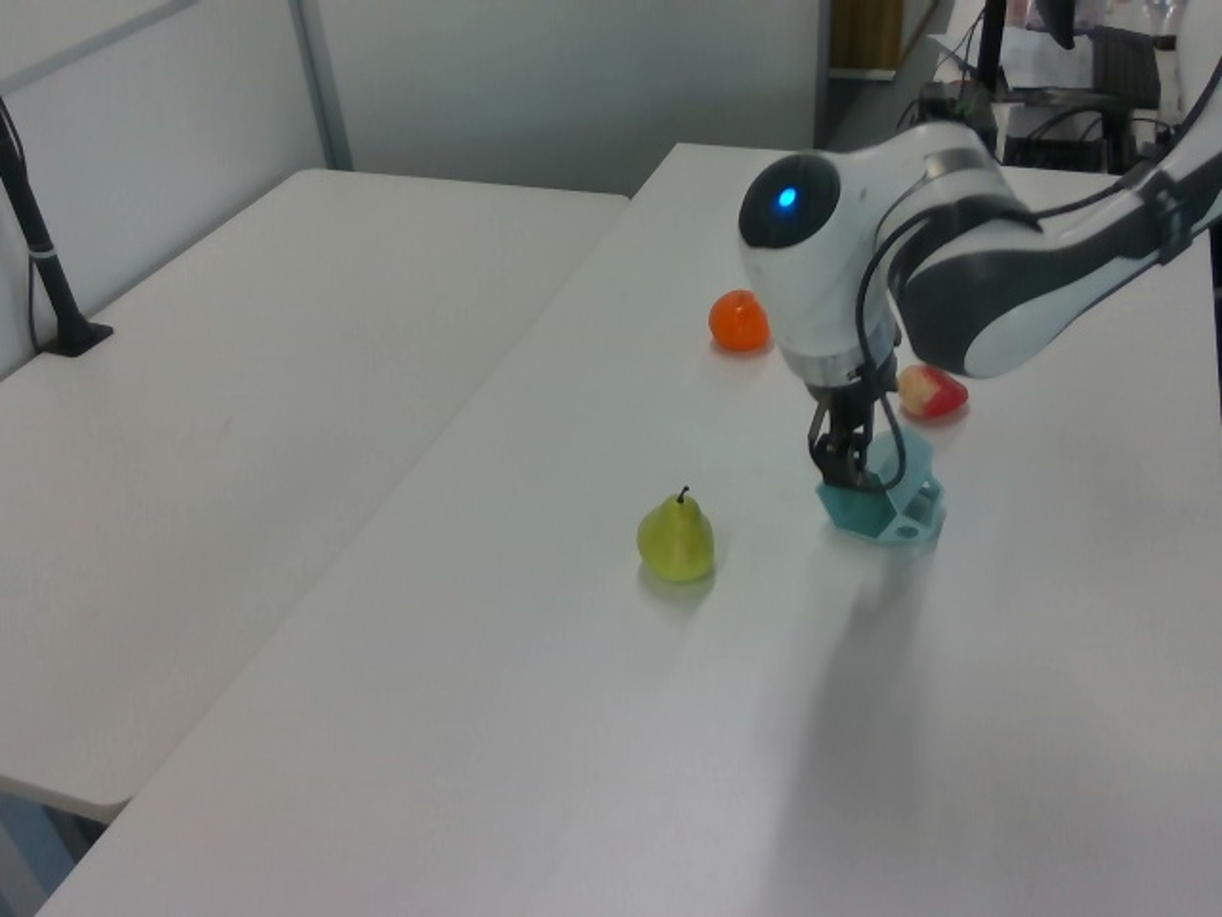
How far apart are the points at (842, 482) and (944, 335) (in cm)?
26.4
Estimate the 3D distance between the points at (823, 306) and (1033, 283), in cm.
13.7
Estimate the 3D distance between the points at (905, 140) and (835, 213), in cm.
8.6
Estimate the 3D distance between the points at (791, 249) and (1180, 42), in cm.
27.8
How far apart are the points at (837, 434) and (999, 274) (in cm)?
25.8
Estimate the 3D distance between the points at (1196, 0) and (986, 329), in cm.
24.9
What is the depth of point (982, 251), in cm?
71.1
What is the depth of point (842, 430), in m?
0.936
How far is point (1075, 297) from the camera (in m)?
0.713
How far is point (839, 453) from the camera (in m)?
0.927
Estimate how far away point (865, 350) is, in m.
0.841
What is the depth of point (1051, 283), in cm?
70.2
